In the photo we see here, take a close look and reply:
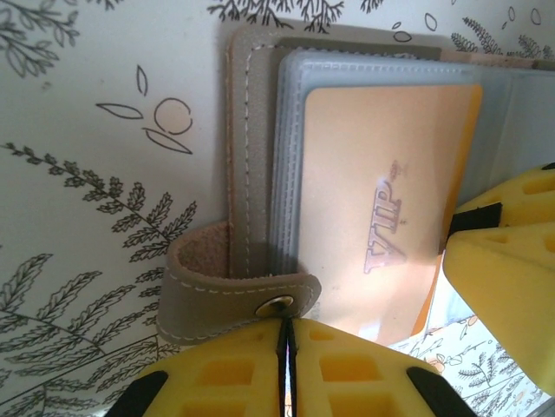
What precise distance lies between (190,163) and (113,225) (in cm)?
2.0

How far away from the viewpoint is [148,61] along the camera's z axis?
0.062 meters

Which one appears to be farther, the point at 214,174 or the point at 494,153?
the point at 494,153

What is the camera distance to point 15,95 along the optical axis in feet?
0.180

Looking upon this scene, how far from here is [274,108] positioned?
74 millimetres

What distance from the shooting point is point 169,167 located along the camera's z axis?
0.231ft

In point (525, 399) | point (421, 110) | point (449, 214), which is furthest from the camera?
point (525, 399)

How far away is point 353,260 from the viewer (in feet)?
0.306

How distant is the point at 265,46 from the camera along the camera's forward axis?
70 mm

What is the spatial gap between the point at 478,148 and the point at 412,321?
6.2 centimetres

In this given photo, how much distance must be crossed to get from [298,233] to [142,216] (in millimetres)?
35

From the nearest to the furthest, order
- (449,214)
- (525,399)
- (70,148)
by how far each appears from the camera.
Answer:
(70,148)
(449,214)
(525,399)

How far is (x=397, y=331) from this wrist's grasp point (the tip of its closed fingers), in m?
0.047

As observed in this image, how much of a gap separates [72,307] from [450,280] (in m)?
0.102

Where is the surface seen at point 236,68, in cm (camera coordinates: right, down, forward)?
(-0.9, -2.9, 7.0)

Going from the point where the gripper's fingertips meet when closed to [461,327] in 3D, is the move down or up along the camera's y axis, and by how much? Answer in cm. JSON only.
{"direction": "down", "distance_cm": 2.2}

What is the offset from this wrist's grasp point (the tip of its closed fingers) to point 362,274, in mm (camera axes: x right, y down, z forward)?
(22, -15, 3)

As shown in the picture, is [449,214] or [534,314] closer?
[534,314]

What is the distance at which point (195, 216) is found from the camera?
77 mm

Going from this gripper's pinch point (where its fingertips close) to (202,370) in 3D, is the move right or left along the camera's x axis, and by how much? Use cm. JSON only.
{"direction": "left", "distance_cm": 1.7}

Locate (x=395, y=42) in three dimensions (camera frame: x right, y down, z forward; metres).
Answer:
(0.030, -0.043, 0.086)

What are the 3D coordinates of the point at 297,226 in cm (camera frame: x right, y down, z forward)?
(0.4, 0.4, 8.1)

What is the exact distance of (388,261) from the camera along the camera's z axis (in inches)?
3.93

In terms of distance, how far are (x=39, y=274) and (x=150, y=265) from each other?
0.021 meters

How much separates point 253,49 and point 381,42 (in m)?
0.035

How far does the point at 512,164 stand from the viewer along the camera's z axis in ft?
0.384
